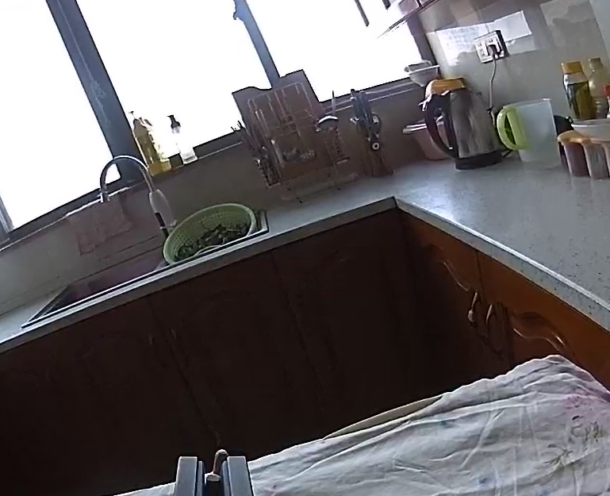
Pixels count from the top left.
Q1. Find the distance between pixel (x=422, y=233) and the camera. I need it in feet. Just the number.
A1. 3.7

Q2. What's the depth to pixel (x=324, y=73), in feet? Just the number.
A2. 6.1

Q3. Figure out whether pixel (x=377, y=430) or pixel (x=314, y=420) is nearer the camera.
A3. pixel (x=377, y=430)

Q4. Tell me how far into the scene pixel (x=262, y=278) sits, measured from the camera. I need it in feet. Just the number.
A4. 4.1

